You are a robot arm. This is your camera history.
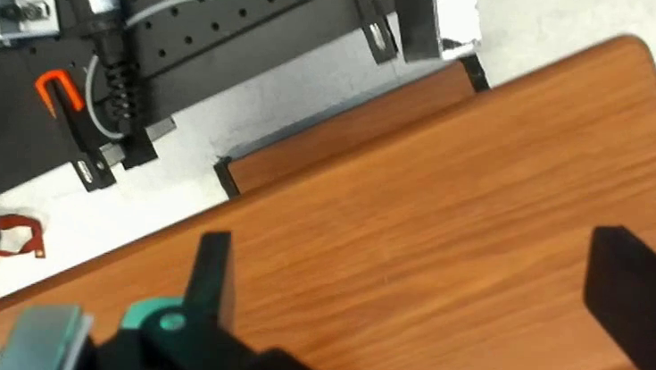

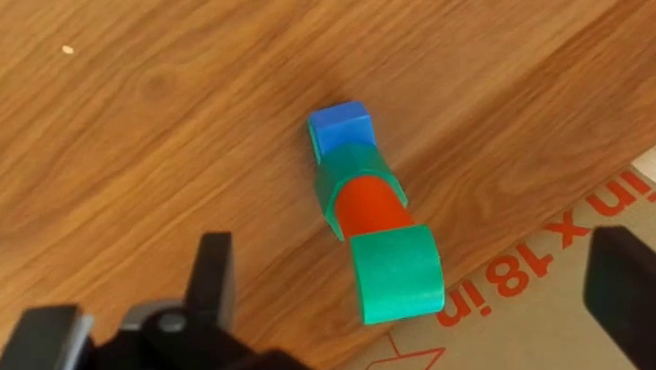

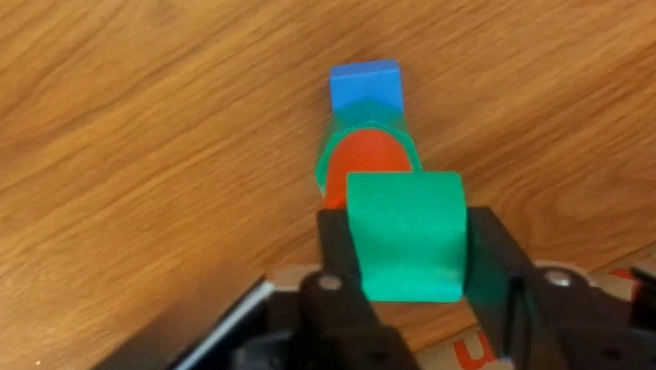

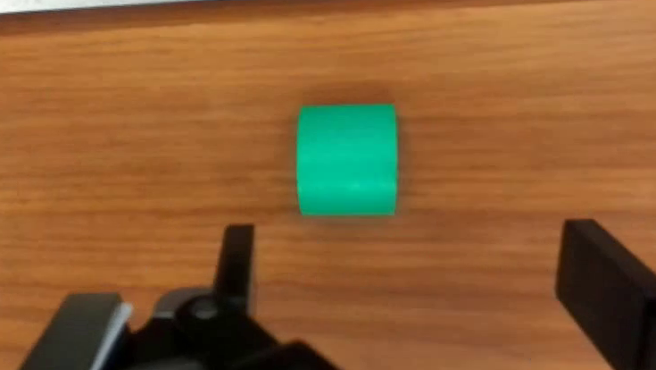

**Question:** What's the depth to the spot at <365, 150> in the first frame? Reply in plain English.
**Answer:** The depth is 52.0 cm.

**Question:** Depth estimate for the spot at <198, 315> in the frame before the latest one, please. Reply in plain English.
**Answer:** The depth is 11.3 cm.

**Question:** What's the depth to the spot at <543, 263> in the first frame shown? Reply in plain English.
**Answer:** 52.6 cm from the camera.

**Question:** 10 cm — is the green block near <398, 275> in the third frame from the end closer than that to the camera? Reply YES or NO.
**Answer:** NO

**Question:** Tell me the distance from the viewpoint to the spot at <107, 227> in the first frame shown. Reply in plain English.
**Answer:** The depth is 142.2 cm.

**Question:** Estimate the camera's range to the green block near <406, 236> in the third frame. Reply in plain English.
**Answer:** 16.3 cm or so.

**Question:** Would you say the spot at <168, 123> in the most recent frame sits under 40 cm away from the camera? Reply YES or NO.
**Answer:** YES

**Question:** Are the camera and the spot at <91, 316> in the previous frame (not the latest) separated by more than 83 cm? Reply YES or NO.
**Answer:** NO

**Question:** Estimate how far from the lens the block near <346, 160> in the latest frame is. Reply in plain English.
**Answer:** Around 19.2 cm.

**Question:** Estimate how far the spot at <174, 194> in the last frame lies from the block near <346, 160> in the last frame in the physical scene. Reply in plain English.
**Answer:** About 6.4 cm, straight-line.

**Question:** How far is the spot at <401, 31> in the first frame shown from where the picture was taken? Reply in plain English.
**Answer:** It's 52.0 cm away.

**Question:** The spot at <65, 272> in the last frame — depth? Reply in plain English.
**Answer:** The spot at <65, 272> in the last frame sits about 22.9 cm away.

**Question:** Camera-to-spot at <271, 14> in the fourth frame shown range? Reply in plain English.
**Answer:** The camera is 20.5 cm from the spot at <271, 14> in the fourth frame shown.

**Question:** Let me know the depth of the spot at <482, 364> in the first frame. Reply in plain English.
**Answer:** About 55.5 cm from the camera.

